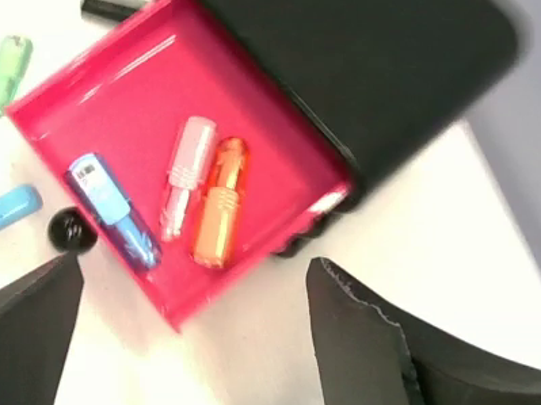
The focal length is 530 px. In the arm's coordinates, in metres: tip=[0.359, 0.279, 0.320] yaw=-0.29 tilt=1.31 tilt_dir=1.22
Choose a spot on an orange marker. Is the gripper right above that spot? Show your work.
Orange marker: pixel (218, 203)
Where the gripper would land: (122, 382)
Gap right in the image ≈ 0.047 m
Gap up in the image ≈ 0.101 m
Image right, in the arm's axes = (cos(yaw), sin(yaw)) = (cos(-0.29), sin(-0.29)) = (0.958, -0.286)
Image up, in the arm's axes = (-sin(yaw), cos(yaw)) = (0.286, 0.958)
Move = gap right · image right + gap up · image up = 0.047 · (0.958, -0.286) + 0.101 · (0.286, 0.958) = (0.074, 0.083) m
Target = tip + move = (0.359, 0.279) + (0.074, 0.083) = (0.433, 0.362) m
Length of the move = √(0.074² + 0.083²) = 0.111 m
Lined up (within 0.02 m)? 0.111 ≥ 0.02, so no
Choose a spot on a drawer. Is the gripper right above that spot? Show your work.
Drawer: pixel (137, 95)
Where the gripper would land: (122, 382)
Gap right in the image ≈ -0.011 m, ignoring height (the point only appears right of the landing spot because of the viewpoint)
Gap up in the image ≈ 0.181 m
Image right, in the arm's axes = (cos(yaw), sin(yaw)) = (cos(-0.29), sin(-0.29)) = (0.958, -0.286)
Image up, in the arm's axes = (-sin(yaw), cos(yaw)) = (0.286, 0.958)
Move = gap right · image right + gap up · image up = -0.011 · (0.958, -0.286) + 0.181 · (0.286, 0.958) = (0.041, 0.177) m
Target = tip + move = (0.359, 0.279) + (0.041, 0.177) = (0.400, 0.456) m
Length of the move = √(0.041² + 0.177²) = 0.182 m
Lined up (within 0.02 m)? 0.182 ≥ 0.02, so no
